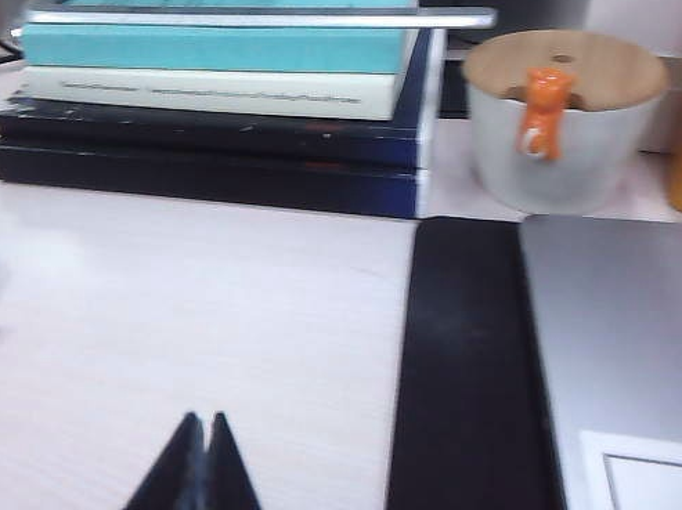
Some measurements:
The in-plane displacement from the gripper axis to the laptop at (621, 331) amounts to 0.153 m right and 0.111 m down.
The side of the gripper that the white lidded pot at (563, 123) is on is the right.
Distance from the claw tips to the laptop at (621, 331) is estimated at 0.230 m.
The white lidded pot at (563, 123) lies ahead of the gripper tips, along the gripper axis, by 0.226 m.
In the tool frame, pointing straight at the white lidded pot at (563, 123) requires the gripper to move down.
